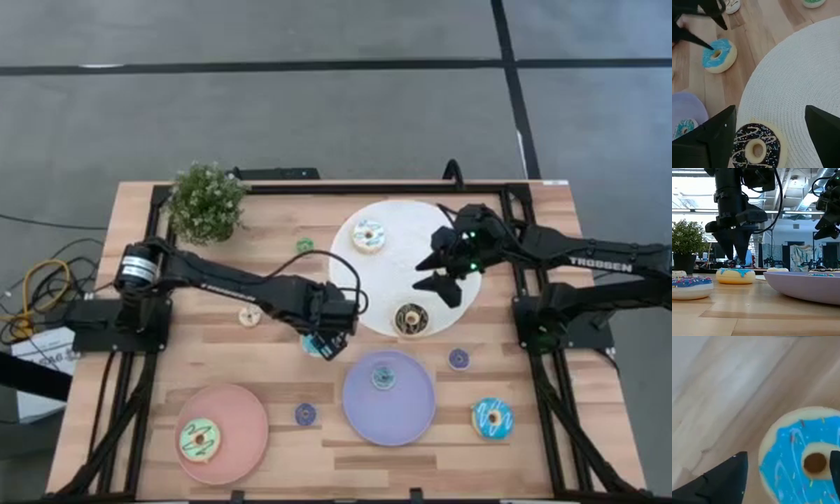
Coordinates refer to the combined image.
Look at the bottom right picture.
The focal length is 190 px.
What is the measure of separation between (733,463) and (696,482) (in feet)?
0.069

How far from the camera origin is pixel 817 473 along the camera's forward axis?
0.124 meters

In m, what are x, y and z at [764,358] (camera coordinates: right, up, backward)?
(0.007, 0.046, -0.147)

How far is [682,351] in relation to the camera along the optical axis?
0.513 feet

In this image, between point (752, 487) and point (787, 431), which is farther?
point (752, 487)

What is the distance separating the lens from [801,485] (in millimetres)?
123

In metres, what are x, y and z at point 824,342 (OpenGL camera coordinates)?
(0.051, 0.057, -0.138)

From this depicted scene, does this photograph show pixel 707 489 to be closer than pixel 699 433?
Yes

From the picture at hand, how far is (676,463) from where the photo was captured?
0.169m

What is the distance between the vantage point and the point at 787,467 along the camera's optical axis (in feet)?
0.405

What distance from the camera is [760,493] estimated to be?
0.525 feet

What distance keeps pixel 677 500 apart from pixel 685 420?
127mm

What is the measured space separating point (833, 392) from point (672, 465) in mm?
147

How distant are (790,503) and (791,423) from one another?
0.054 meters

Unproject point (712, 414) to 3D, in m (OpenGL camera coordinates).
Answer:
(-0.034, 0.005, -0.158)

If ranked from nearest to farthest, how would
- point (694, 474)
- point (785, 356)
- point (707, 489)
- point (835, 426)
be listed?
point (707, 489) → point (835, 426) → point (785, 356) → point (694, 474)

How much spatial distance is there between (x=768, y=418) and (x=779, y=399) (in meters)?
0.017

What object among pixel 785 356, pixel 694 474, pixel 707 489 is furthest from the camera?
pixel 694 474

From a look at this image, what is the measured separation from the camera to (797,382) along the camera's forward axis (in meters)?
0.145

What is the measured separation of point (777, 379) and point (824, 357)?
1.52 inches

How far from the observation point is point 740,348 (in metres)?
0.149

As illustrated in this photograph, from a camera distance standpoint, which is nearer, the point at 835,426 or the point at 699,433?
the point at 835,426

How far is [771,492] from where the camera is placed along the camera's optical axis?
0.423ft
